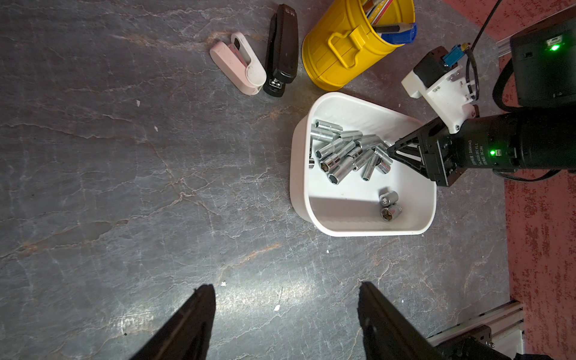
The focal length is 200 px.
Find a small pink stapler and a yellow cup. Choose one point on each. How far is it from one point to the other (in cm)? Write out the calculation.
Small pink stapler: pixel (235, 58), depth ≈ 24.0 cm
Yellow cup: pixel (343, 46), depth ≈ 24.6 cm
Offset across the image ≈ 13.1 cm
Depth offset = 24.6 - 24.0 = 0.6 cm
Distance = sqrt(offset across the image^2 + depth offset^2) = sqrt(13.1^2 + 0.6^2) = 13.1 cm
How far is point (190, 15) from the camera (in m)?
0.24
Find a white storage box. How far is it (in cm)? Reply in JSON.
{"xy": [340, 208], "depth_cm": 31.7}
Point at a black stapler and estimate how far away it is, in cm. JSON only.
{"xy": [280, 66], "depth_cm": 24.2}
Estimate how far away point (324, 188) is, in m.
0.31
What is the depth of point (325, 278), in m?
0.30
